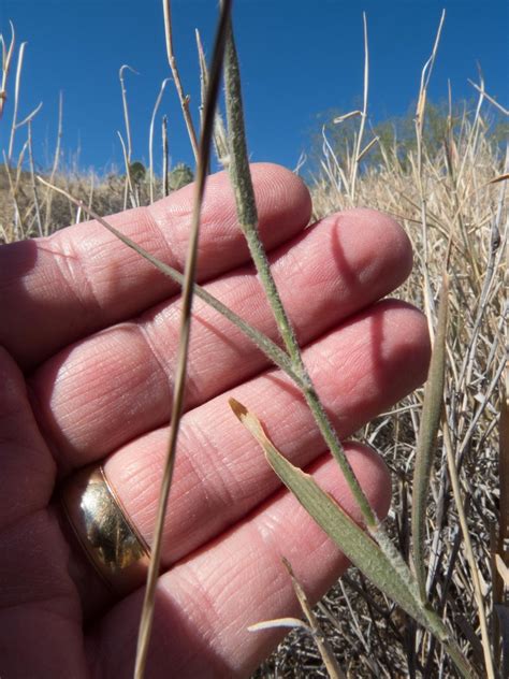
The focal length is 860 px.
1. Can u tell how long the gold ring is
Use metres. Roughly is fine.
around 0.02 m
